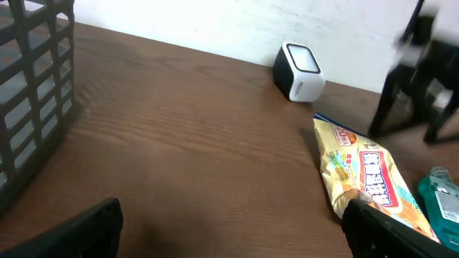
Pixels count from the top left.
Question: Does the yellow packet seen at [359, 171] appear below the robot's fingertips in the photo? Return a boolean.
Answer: false

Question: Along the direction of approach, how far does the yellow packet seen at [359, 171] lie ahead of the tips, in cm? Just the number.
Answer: 19

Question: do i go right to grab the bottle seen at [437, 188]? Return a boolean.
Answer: true

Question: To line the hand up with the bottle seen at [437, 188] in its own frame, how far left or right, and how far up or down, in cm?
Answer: right by 31, then down by 16

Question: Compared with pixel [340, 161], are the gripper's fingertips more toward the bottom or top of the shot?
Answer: bottom

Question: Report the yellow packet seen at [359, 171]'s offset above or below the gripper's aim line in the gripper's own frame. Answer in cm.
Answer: down by 12

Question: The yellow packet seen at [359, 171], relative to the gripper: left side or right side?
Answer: right

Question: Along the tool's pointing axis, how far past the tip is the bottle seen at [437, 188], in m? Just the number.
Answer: 0.20

